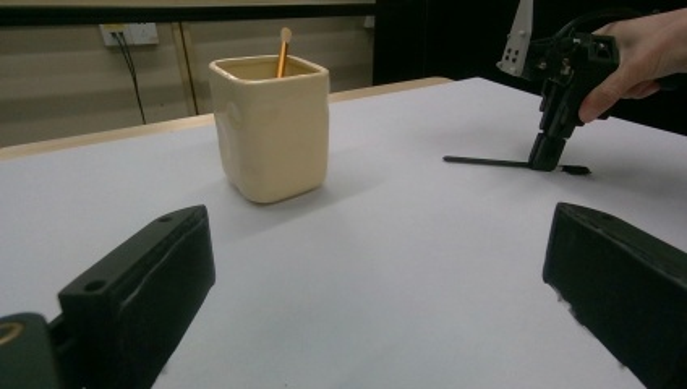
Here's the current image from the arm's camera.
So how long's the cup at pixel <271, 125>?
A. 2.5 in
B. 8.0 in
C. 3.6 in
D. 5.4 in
D
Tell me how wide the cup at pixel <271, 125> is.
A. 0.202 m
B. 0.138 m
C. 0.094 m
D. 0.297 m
C
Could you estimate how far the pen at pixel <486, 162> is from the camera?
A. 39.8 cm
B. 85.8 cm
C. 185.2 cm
A
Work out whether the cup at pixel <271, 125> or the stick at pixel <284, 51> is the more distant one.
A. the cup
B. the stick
B
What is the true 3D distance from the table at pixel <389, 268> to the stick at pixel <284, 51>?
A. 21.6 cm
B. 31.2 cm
A
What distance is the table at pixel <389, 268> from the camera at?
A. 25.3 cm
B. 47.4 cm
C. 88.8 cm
A
